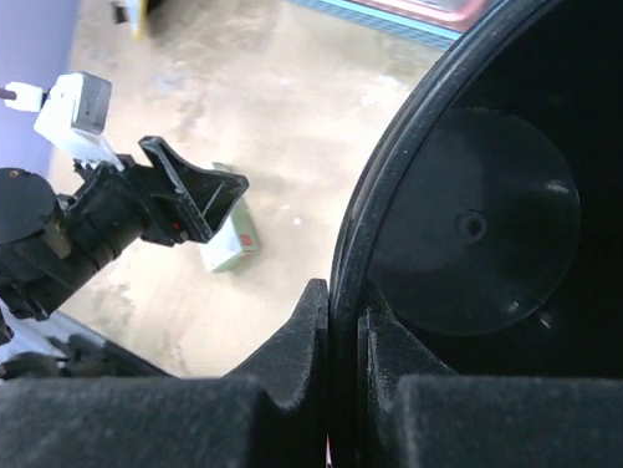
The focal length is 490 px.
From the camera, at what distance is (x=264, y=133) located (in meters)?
0.560

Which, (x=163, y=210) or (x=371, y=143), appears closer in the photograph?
(x=163, y=210)

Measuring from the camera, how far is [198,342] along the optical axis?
605 millimetres

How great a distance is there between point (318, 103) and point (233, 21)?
17.0 cm

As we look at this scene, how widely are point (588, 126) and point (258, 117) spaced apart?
0.434 meters

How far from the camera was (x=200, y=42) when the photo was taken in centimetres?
62.0

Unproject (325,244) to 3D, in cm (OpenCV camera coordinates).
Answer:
(1.5, 1.1, 51.1)

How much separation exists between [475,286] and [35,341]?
71.6 centimetres

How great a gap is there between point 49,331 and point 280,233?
42.7 centimetres

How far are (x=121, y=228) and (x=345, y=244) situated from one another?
327 mm

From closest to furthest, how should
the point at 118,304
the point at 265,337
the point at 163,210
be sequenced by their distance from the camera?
1. the point at 163,210
2. the point at 265,337
3. the point at 118,304

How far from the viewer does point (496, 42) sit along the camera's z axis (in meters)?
0.097

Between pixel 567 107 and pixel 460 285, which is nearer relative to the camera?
pixel 567 107

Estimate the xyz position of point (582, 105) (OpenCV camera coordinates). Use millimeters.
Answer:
(99, -47, 170)

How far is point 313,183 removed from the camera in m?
0.521

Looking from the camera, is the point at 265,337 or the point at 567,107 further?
the point at 265,337

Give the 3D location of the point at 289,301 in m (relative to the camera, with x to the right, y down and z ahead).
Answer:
(-0.023, 0.074, 0.533)

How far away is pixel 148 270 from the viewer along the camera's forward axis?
0.658 m

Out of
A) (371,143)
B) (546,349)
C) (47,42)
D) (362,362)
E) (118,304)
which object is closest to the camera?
(362,362)

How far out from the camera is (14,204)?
1.028ft

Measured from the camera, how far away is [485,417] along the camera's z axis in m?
0.032

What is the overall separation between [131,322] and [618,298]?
2.019 ft

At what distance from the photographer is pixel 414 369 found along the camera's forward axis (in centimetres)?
8.0
